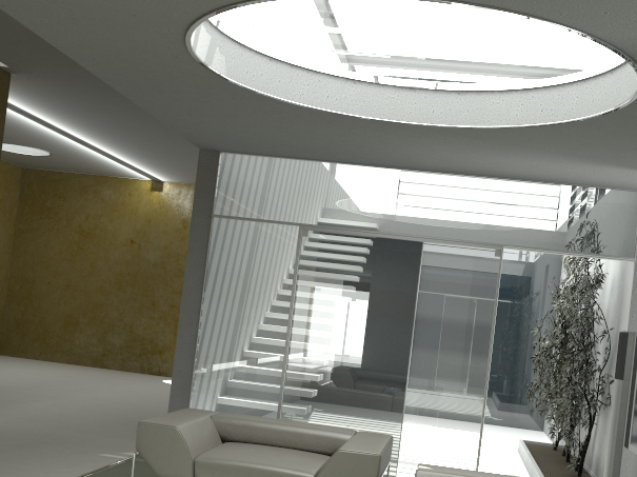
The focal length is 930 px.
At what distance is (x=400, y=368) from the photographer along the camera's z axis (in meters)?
8.04

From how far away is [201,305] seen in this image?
27.5 ft

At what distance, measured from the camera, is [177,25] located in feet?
15.8

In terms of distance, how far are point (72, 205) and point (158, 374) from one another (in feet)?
10.8

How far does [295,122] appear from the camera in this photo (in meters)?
6.86

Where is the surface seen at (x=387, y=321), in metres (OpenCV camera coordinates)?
(0.61, 0.72, 8.09)

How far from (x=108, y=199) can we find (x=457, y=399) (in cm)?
976

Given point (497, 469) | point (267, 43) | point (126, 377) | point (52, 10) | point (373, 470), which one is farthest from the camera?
point (126, 377)

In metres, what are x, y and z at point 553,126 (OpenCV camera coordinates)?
(1.50, -0.71, 6.02)

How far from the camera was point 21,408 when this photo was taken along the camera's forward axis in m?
9.76

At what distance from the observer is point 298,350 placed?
8189mm

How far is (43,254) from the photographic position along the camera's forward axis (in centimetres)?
1627

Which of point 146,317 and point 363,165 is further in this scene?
point 146,317

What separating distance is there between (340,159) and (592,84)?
2.95 meters

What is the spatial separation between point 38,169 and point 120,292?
2.62 meters

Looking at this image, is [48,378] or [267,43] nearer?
[267,43]

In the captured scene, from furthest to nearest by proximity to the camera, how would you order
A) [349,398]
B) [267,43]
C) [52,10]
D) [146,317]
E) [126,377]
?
[146,317], [126,377], [349,398], [267,43], [52,10]

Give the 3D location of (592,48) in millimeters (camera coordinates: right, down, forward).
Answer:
(1521, -1049, 5246)

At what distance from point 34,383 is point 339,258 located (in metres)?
5.90

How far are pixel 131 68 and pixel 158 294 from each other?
10.3 m

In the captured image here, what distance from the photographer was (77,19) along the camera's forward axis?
4.93 m

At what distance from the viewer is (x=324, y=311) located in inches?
322

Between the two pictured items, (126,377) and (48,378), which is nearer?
(48,378)
